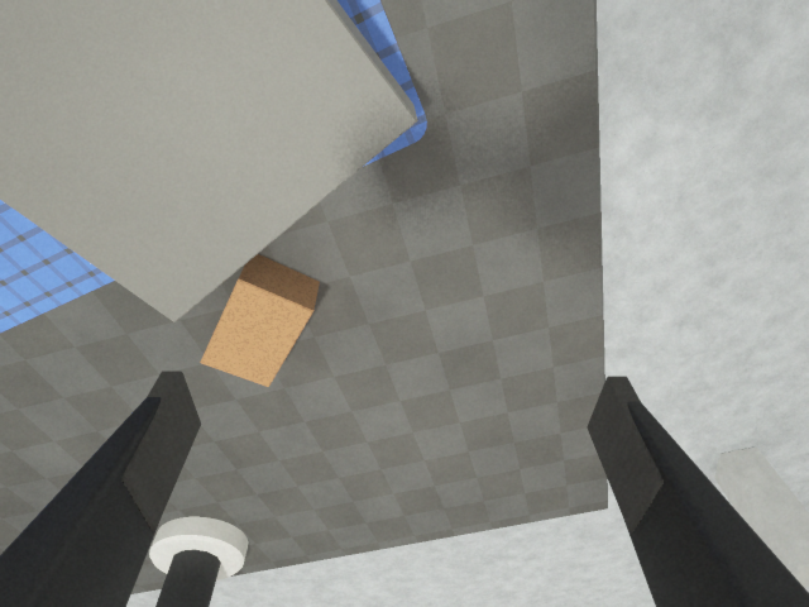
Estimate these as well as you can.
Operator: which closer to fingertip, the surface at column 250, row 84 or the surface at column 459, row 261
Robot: The surface at column 250, row 84.
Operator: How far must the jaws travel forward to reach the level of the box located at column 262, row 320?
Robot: 14.0 centimeters.
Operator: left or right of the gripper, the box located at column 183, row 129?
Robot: Left.
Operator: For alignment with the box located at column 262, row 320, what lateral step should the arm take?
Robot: Left 8.1 centimeters.
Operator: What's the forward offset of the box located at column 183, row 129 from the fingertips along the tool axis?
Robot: 13.9 centimeters.
